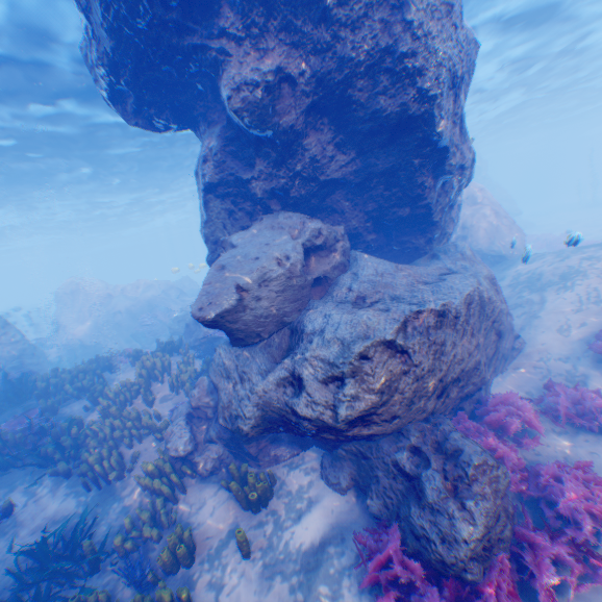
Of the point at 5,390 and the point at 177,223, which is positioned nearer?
the point at 5,390

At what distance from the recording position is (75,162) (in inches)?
855

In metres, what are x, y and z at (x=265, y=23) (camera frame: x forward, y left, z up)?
(5.97, 0.65, 5.01)

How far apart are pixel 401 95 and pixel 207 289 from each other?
5095 millimetres

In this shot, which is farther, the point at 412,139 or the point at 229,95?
the point at 412,139

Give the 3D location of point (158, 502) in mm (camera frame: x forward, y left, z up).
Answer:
(6798, 2880, -4081)

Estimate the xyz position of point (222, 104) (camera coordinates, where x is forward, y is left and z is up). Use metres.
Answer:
(7.57, 1.80, 4.48)

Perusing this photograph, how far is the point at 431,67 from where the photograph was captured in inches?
234

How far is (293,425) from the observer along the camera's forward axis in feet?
18.6

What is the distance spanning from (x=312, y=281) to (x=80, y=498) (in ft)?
23.1

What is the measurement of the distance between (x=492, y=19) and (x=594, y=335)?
1583 cm

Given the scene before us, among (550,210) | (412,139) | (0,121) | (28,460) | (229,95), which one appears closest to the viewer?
(229,95)

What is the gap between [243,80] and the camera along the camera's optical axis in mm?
6051

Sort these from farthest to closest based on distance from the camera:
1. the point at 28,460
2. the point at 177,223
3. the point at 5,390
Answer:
the point at 177,223 → the point at 5,390 → the point at 28,460

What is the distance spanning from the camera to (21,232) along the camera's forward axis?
40.2m

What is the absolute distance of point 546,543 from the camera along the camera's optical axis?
461 centimetres

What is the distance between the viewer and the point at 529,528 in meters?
5.04

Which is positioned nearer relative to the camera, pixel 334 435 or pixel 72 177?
pixel 334 435

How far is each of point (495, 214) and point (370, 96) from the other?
14.3 m

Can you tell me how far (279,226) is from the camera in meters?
7.47

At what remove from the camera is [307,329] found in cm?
614

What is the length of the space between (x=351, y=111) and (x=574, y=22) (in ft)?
68.9

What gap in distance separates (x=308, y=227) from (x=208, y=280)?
250 centimetres
